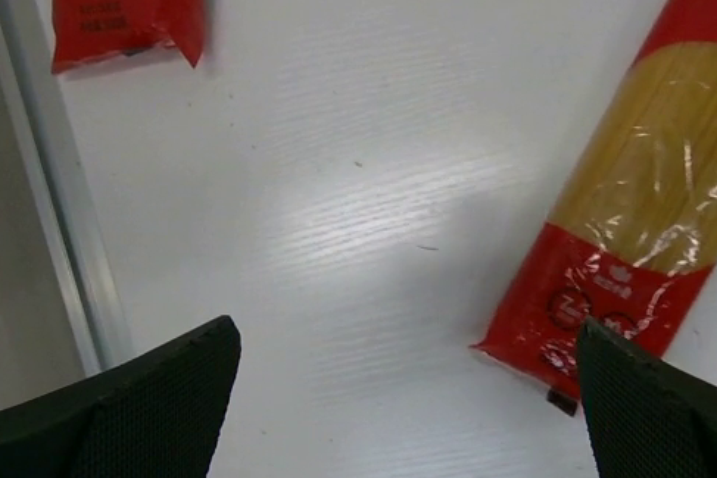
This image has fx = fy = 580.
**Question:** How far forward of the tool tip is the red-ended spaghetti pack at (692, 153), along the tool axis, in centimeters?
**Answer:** 12.6 centimeters.

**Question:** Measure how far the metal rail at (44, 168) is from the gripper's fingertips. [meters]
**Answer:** 0.273 meters.

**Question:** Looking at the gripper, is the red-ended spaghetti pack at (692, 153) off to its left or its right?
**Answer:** Right.

